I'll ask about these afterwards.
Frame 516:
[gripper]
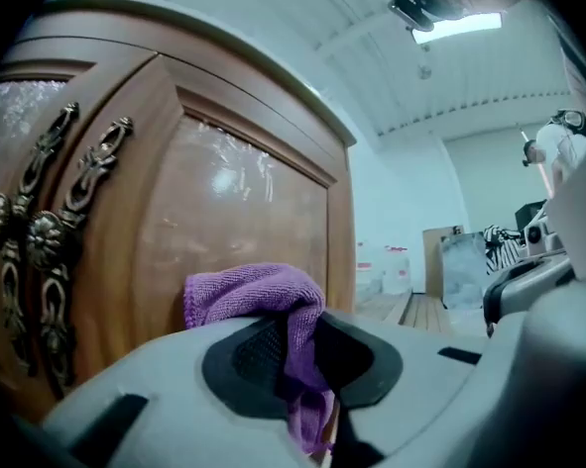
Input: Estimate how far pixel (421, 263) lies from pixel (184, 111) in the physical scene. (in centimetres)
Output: approx 266.4 cm
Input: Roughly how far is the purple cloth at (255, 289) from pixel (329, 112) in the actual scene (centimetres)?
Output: That's roughly 26.0 cm.
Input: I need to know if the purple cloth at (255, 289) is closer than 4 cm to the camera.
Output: No
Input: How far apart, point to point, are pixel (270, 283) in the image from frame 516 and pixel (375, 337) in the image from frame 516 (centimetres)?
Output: approx 6.5 cm
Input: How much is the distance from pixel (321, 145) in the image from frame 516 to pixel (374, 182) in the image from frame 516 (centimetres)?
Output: ~288.1 cm
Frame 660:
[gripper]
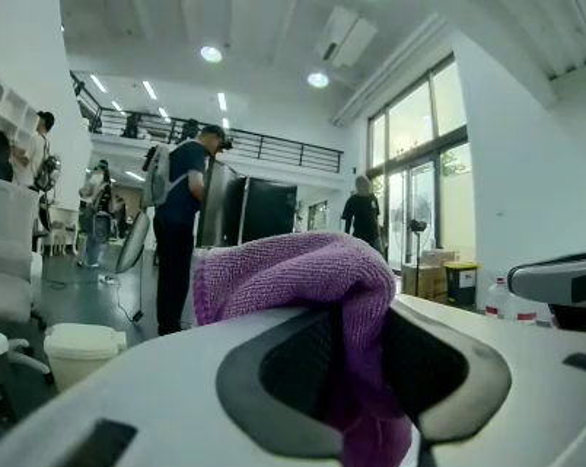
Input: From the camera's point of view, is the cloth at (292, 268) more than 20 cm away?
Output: No
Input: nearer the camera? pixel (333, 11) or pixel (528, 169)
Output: I'd say pixel (528, 169).
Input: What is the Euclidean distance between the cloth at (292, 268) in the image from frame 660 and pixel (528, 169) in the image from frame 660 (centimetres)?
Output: Straight line: 307.1 cm.
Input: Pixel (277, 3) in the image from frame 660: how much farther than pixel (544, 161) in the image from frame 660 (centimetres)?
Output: Roughly 199.6 cm.
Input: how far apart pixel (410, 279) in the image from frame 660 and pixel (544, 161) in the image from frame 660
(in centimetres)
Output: Roughly 230.7 cm in a straight line.
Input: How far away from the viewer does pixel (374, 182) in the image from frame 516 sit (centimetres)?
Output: The camera is 251.4 cm from pixel (374, 182) in the image from frame 516.
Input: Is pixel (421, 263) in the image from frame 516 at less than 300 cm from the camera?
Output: Yes
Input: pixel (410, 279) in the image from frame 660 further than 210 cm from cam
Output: Yes
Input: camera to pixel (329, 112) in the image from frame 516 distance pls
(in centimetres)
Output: Pixel (329, 112) in the image from frame 516 sits about 19.2 cm away.
